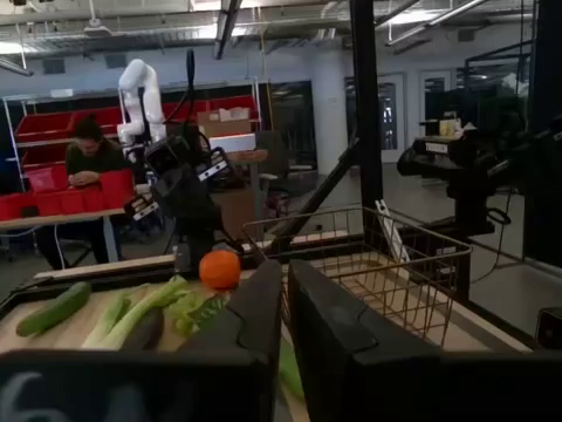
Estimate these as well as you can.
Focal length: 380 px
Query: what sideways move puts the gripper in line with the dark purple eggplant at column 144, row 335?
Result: 157 mm left
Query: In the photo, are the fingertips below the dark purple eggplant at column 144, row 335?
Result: no
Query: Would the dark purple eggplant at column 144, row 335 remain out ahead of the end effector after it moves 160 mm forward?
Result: yes
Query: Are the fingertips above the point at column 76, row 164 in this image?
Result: no
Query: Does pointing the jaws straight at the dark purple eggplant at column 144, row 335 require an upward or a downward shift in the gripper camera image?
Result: down
